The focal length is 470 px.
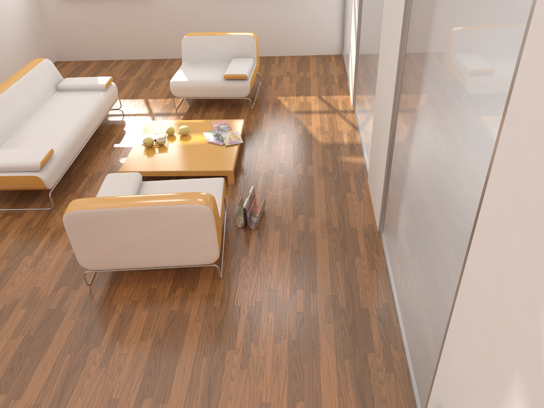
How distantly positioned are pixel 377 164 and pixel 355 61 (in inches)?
76.5

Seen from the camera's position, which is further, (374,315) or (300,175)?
(300,175)

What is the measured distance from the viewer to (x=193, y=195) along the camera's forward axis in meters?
2.85

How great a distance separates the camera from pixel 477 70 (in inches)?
61.4

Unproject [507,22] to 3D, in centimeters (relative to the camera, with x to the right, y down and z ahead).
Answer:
(66, -51, 133)

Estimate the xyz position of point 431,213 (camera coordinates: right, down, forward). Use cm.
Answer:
(72, 4, 212)

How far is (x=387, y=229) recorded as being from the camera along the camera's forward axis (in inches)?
127

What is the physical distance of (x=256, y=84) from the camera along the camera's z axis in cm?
602

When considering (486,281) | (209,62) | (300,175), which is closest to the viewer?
(486,281)

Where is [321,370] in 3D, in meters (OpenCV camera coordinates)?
(0.27, 0.91, 2.58)

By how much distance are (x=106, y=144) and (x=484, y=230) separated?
13.7ft

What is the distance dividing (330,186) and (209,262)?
1444 mm

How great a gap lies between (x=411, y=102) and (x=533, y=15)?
1.38 metres

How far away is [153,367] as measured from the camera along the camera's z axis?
8.67ft

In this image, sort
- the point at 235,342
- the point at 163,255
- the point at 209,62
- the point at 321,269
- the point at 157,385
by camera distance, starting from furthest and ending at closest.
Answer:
the point at 209,62
the point at 321,269
the point at 163,255
the point at 235,342
the point at 157,385

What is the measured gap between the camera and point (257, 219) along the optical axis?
3701 mm

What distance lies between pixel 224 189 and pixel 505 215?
8.11ft

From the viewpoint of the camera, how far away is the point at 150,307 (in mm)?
3004

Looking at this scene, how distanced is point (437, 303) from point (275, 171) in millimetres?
2451

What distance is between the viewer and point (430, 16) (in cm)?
214

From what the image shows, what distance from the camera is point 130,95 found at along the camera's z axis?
5.87 meters

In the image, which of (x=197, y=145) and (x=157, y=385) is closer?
(x=157, y=385)

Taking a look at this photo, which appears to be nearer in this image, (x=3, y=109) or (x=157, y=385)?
(x=157, y=385)
